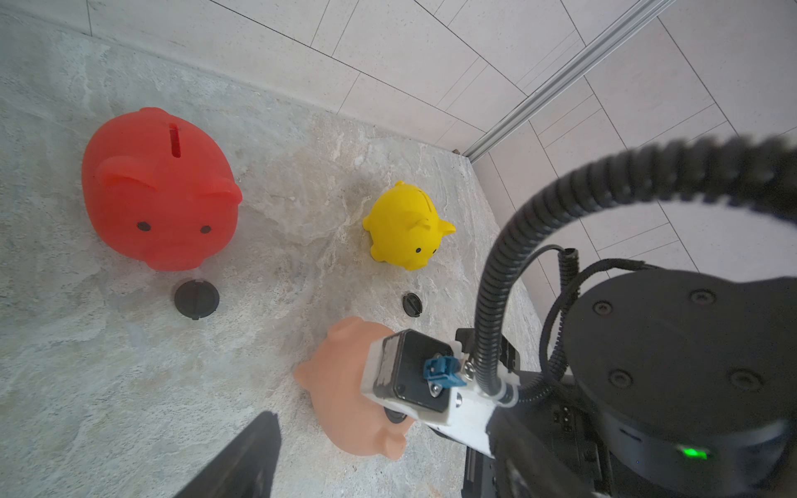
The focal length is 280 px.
**Does the yellow piggy bank fall short of being as close to the camera as the red pig?
1. yes
2. no**
1

**Interpolating halfway from the red pig toward the yellow piggy bank, is the new point to the left or right of where you started?
1. right
2. left**
1

**If I nudge the yellow piggy bank closer to the red pig, which way does it travel in the photo, left or right?
1. left
2. right**
1

